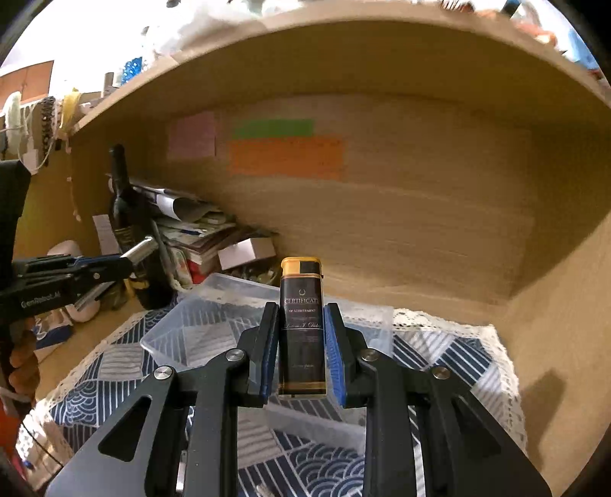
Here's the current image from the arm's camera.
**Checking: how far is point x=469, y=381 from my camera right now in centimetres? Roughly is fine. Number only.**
21

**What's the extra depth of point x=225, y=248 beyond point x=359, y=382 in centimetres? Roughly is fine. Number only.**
30

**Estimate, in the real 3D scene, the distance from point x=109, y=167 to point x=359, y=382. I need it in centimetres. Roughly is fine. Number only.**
55

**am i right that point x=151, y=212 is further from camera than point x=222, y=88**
Yep.

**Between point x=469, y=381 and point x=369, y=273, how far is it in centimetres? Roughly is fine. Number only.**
23

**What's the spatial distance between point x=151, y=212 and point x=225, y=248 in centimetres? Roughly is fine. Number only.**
14

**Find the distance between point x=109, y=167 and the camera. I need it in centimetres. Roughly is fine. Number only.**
35

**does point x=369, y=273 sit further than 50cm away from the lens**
Nope.

